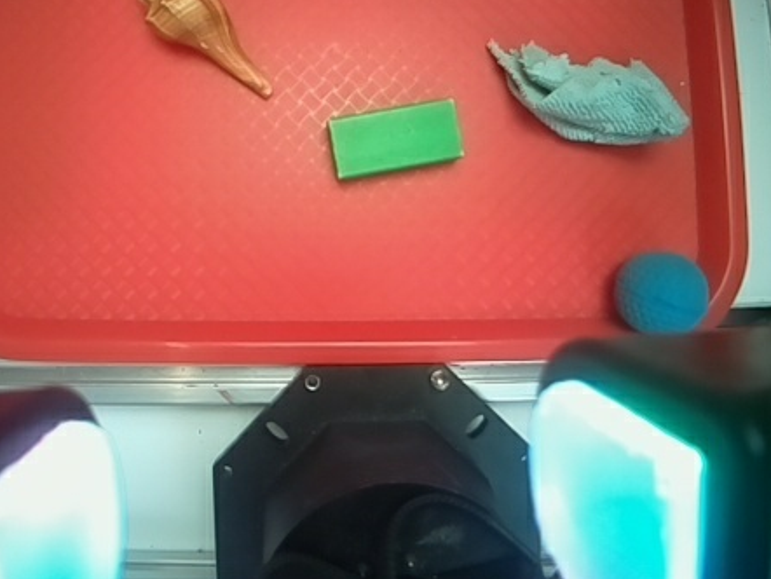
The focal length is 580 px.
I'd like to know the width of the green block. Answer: 3 cm
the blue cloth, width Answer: 4 cm
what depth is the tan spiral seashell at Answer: 27 cm
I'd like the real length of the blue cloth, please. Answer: 8 cm
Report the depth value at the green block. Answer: 28 cm
